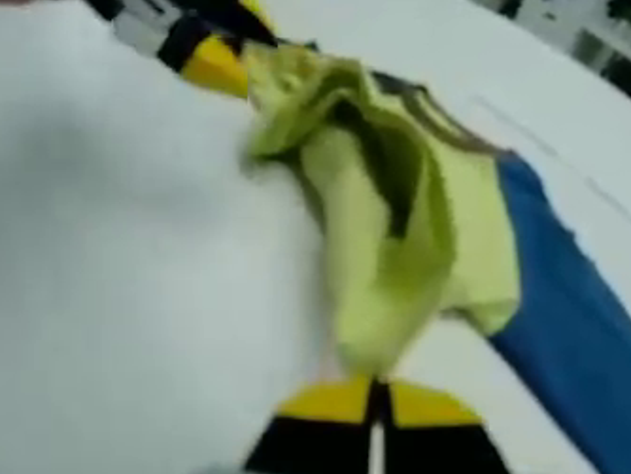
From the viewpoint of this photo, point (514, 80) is 53.7 cm away.
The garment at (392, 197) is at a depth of 21.5 cm.
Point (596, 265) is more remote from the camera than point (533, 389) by 8.0 cm.
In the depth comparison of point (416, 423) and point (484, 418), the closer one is point (416, 423).
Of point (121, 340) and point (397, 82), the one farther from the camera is point (397, 82).
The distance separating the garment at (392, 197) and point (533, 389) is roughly 14.4 cm.
